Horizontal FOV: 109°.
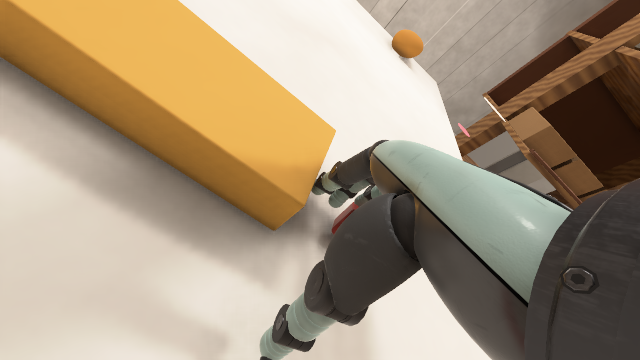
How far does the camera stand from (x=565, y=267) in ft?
0.119

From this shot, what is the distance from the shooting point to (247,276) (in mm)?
160

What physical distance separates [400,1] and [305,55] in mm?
3688

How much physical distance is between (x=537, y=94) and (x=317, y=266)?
142.2 centimetres

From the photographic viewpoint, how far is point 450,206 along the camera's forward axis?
0.196 ft

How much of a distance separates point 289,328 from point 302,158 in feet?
0.381

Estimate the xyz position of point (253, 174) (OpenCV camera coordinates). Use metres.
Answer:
(-0.044, -0.004, 0.152)

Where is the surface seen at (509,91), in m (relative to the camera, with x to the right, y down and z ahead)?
(1.080, -0.504, 1.312)

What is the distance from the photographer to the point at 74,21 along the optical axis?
0.131 meters

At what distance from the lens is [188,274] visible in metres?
0.141

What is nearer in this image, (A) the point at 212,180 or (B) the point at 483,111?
(A) the point at 212,180

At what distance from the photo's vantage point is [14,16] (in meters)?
0.121

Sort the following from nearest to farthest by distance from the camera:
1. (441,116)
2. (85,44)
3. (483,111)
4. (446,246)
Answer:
(446,246), (85,44), (441,116), (483,111)

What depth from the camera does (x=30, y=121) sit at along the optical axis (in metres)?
0.135

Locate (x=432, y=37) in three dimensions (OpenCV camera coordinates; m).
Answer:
(1.612, -2.041, 3.299)

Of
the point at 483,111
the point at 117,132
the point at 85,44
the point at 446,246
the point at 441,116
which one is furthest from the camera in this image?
the point at 483,111

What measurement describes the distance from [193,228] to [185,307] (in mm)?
48

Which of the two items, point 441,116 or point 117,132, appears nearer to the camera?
point 117,132

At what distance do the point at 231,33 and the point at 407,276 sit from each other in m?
0.355

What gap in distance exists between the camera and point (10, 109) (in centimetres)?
13.2

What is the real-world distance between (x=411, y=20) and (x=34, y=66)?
4.055m

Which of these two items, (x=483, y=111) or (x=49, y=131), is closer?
(x=49, y=131)

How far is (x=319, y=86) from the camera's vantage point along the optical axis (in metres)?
0.377
